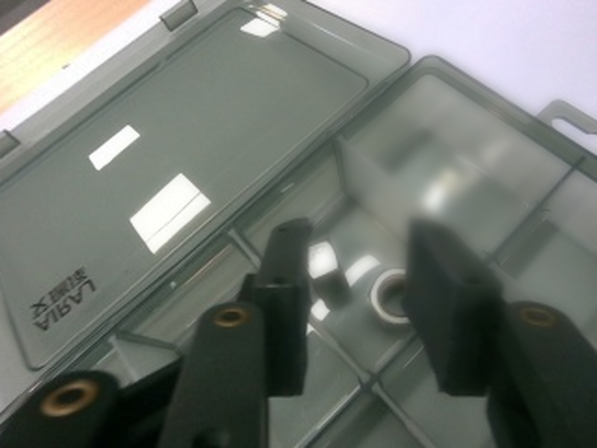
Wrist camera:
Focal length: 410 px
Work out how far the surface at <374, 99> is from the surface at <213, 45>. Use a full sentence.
Measured in 3D, the distance from the surface at <374, 99> to the surface at <213, 45> is 4.6 in.
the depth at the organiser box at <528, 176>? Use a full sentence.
The distance between the camera and the organiser box at <528, 176> comes out to 5.6 in.
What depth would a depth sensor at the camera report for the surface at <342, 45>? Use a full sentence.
From the lens, the surface at <342, 45> is about 8.1 in away.
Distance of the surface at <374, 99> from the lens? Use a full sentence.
The camera is separated from the surface at <374, 99> by 5.6 in.
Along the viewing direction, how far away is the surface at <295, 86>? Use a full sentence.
Looking through the camera, the surface at <295, 86> is about 7.8 in away.
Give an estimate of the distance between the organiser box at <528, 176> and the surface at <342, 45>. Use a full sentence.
The distance from the organiser box at <528, 176> to the surface at <342, 45> is 4.5 in.
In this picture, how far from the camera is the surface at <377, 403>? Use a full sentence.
The estimated depth of the surface at <377, 403> from the camera is 5.5 in.
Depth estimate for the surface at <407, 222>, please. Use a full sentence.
The depth of the surface at <407, 222> is 5.6 in.
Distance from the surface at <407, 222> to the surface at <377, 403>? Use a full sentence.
In the real scene, the surface at <377, 403> and the surface at <407, 222> are separated by 2.5 in, point to point.
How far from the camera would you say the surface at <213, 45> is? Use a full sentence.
From the lens, the surface at <213, 45> is about 8.6 in away.
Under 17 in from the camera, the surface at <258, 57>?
yes
